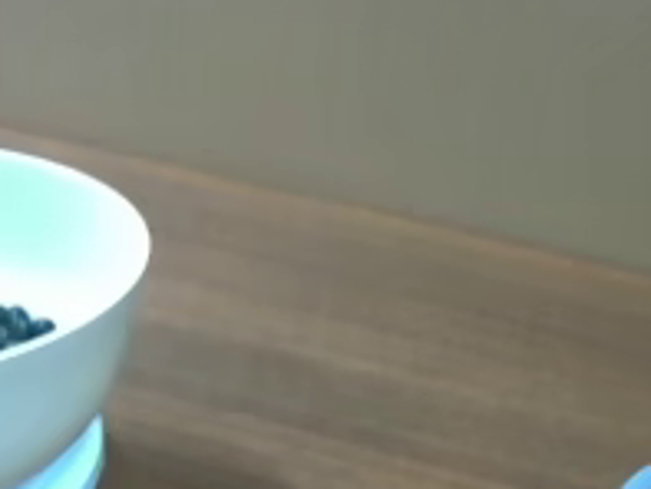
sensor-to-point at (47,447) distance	332 mm
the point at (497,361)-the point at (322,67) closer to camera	The point at (497,361)
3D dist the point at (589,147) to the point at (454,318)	137 mm
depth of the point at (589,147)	598 mm
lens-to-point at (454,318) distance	544 mm
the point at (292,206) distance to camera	655 mm
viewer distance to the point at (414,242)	624 mm
